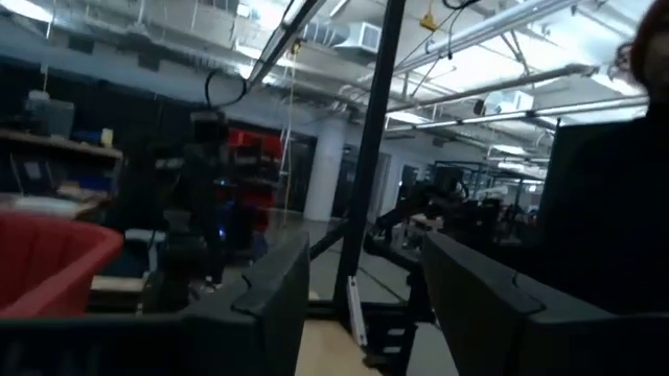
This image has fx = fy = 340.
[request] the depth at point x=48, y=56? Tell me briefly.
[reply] In this image, the depth of point x=48, y=56 is roughly 4.35 meters.
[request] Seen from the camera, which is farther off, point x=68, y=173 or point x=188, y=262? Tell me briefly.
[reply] Comparing point x=188, y=262 and point x=68, y=173, the more distant object is point x=68, y=173.
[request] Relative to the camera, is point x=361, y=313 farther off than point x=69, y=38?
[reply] no
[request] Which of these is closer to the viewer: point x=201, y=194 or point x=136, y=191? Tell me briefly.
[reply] Looking at point x=201, y=194 and point x=136, y=191, what sits nearer the lens is point x=201, y=194.
